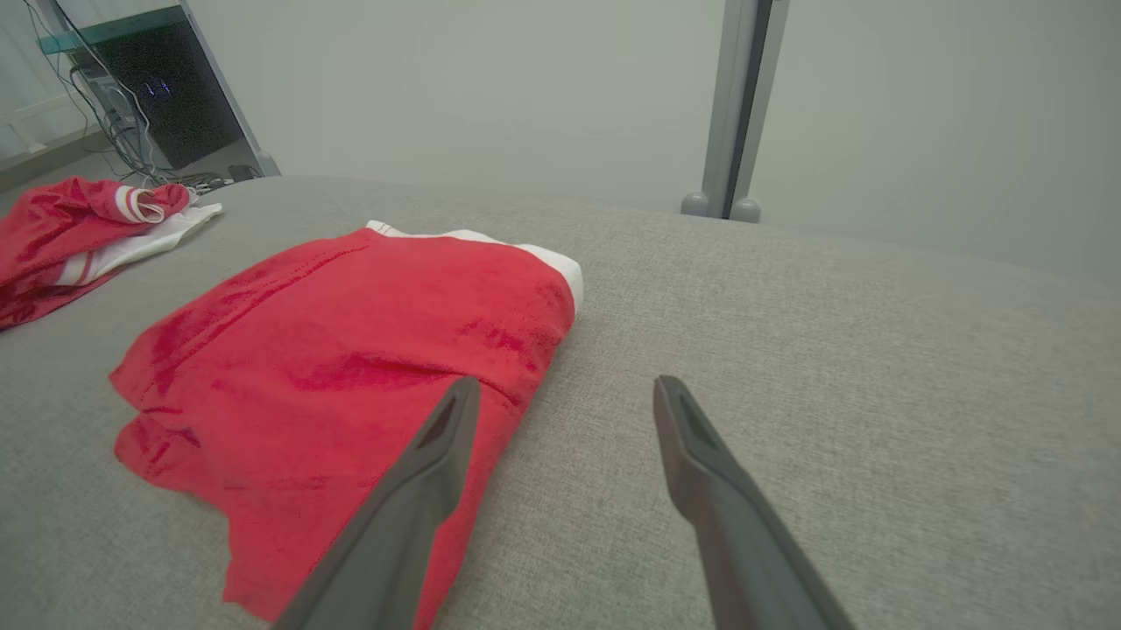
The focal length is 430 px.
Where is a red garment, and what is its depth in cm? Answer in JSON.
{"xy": [285, 379], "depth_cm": 16.5}
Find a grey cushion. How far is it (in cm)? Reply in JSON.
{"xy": [900, 373], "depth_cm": 20.0}
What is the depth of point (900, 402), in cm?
18.7
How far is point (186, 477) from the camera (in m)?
0.164
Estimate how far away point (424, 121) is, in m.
0.749
